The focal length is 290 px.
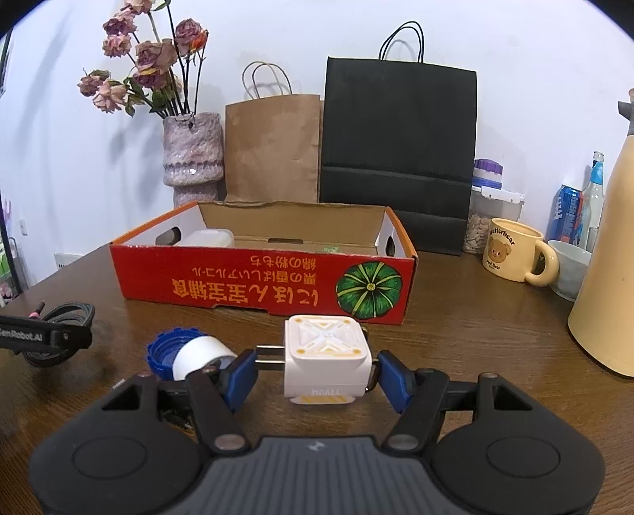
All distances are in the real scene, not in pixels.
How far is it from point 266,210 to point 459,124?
1.127 ft

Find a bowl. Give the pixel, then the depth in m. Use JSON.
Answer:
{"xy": [571, 266], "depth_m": 0.301}

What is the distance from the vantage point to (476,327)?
0.272 metres

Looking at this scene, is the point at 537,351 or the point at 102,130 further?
the point at 102,130

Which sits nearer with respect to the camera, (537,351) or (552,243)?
(537,351)

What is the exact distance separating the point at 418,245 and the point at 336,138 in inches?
8.78

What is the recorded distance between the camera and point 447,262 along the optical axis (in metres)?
0.432

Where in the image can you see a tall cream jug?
[610, 258]

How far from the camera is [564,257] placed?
0.306 metres

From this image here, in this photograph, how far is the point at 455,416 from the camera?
16.2cm

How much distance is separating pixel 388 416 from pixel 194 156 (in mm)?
535

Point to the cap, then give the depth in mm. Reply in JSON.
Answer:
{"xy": [163, 353], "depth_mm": 199}

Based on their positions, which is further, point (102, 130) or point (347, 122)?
point (102, 130)

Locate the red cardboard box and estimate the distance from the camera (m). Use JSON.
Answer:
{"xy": [238, 277], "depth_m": 0.267}

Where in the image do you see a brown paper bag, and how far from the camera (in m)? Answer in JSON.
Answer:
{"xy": [274, 147], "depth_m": 0.498}

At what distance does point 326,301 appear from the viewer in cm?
26.9

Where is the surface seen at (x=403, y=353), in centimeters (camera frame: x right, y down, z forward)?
(7.2, 5.7, 23.9)

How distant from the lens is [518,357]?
22.7 centimetres

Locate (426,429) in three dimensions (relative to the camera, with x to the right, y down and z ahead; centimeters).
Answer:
(2.6, 3.4, 6.1)

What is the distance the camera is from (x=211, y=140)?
50.0 centimetres

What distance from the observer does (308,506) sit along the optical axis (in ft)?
0.128

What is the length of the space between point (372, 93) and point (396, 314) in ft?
1.161

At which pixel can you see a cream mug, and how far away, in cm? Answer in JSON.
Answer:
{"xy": [511, 250], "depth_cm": 36.2}
